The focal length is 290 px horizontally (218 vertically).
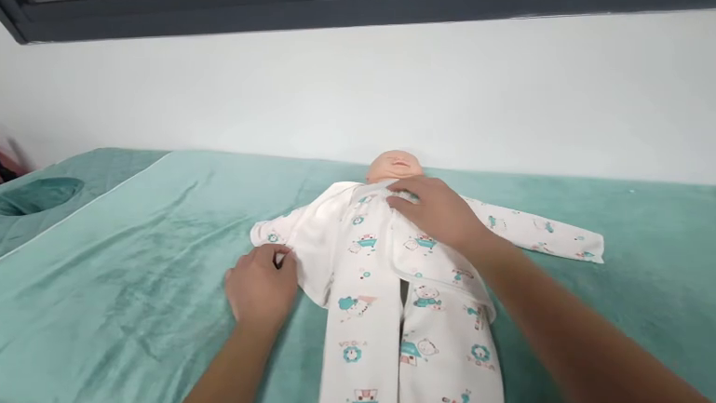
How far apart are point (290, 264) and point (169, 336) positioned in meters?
0.16

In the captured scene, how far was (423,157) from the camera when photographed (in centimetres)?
70.2

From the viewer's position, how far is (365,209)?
407mm

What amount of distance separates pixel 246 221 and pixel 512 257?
40.6 cm

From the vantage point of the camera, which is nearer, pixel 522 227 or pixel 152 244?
pixel 522 227

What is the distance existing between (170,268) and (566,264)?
1.787 feet

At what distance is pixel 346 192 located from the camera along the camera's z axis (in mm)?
474

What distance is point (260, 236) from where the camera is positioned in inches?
18.26

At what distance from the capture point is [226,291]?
399 millimetres

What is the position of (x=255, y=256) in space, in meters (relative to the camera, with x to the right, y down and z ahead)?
(-0.133, 0.090, 0.394)

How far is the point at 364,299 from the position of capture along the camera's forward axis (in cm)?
32.9

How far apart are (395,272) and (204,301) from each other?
0.25 meters

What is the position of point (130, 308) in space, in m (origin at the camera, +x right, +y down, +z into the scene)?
(-0.288, 0.175, 0.396)

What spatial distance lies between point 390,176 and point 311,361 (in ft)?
1.07

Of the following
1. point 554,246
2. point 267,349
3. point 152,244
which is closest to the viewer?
point 267,349

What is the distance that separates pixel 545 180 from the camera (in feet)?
1.99

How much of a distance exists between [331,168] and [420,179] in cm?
30.0

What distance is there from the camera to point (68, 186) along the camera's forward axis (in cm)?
69.5

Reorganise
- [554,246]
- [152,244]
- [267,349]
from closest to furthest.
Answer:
[267,349] < [554,246] < [152,244]

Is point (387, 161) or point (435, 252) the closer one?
point (435, 252)

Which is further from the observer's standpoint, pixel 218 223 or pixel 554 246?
pixel 218 223

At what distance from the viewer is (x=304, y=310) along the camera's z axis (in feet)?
1.28

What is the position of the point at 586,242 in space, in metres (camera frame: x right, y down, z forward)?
(0.312, 0.071, 0.431)
